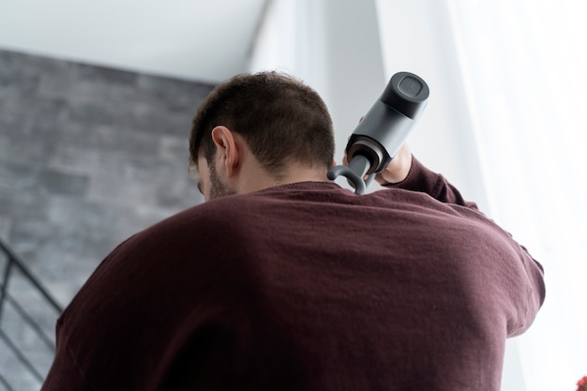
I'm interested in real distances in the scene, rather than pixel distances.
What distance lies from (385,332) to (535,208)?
68 centimetres

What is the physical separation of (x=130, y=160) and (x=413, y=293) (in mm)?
3898

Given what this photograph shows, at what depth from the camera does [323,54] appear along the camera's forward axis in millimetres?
2068

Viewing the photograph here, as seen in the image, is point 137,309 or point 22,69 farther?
point 22,69

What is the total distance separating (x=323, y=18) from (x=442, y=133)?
690 mm

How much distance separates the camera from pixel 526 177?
1.34 meters

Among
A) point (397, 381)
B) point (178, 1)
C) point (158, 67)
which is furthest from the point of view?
point (158, 67)

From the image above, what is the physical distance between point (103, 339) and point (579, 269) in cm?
85

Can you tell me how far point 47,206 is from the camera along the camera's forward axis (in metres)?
4.18

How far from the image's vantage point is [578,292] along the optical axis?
119 cm

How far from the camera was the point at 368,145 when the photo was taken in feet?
3.45

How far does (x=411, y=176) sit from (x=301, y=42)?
5.00 feet

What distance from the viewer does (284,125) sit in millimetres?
1048

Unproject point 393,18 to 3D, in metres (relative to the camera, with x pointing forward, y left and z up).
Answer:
(1.85, -0.28, 0.49)

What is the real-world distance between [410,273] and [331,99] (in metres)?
1.22

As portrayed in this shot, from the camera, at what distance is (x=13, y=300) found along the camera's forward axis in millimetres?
3840

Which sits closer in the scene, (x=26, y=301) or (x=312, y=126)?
(x=312, y=126)

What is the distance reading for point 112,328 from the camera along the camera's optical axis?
74 centimetres

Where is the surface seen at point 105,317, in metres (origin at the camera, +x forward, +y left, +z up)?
(0.75, 0.21, -0.14)

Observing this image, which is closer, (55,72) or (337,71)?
(337,71)

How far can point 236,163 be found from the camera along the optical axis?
1.04 meters

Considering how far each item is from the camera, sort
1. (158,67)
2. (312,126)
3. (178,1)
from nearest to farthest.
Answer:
(312,126) → (178,1) → (158,67)

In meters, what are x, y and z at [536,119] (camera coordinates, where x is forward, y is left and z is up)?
(1.33, -0.48, 0.15)
